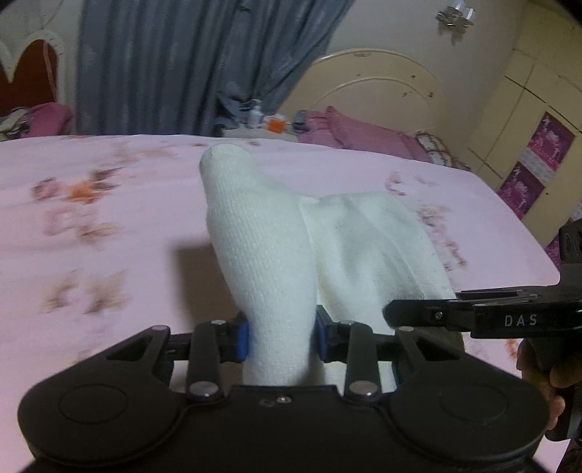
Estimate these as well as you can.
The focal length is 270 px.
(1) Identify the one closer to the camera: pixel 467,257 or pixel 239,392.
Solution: pixel 239,392
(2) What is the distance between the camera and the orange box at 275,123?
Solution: roughly 135.0 centimeters
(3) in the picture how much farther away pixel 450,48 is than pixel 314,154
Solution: roughly 82.2 centimeters
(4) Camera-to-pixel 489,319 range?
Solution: roughly 12.9 centimeters
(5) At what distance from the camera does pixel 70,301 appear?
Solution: roughly 18.0 centimeters
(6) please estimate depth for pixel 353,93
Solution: roughly 146.4 centimeters
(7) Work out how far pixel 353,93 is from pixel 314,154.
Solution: roughly 130.0 centimeters
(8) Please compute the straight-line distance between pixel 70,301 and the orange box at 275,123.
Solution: roughly 137.4 centimeters
